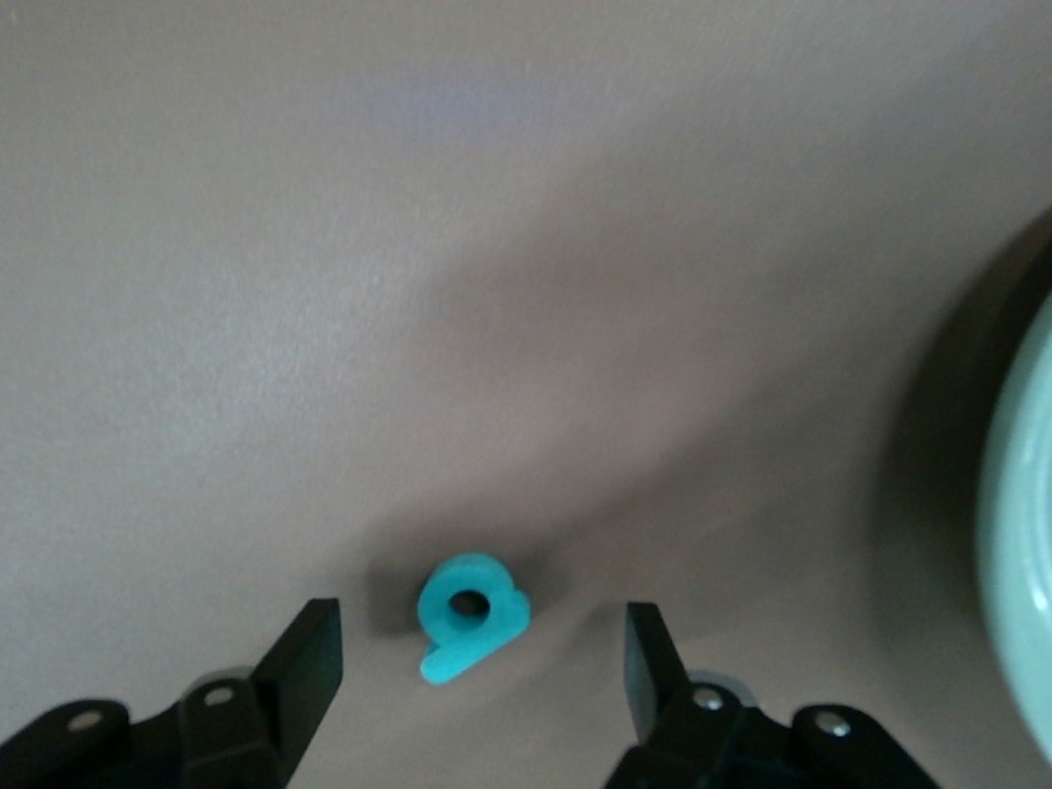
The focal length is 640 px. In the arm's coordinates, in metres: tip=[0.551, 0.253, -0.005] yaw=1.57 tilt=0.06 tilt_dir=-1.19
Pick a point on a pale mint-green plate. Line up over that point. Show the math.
Pale mint-green plate: pixel (1016, 464)
Spot straight below the gripper: (488, 628)
Error right in the picture ≈ 0.110 m
Error up in the picture ≈ 0.050 m
Picture right, in the arm's axes = (cos(yaw), sin(yaw)) = (cos(1.57), sin(1.57)) = (0.001, 1.000)
Picture up, in the arm's axes = (-sin(yaw), cos(yaw)) = (-1.000, 0.001)
Move = error right × picture right + error up × picture up = 0.110 × (0.001, 1.000) + 0.050 × (-1.000, 0.001) = (-0.050, 0.110) m
Target = tip + move = (0.551, 0.253) + (-0.050, 0.110) = (0.501, 0.363) m
Distance to move = √((-0.050)² + 0.110²) = 0.121 m
Lined up to begin with (within 0.02 m)? 0.121 ≥ 0.02, so no
